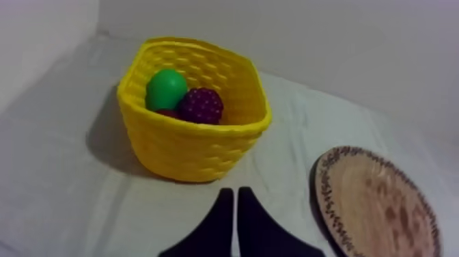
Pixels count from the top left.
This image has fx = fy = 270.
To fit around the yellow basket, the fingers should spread 169 millimetres.
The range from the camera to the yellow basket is 276 millimetres.
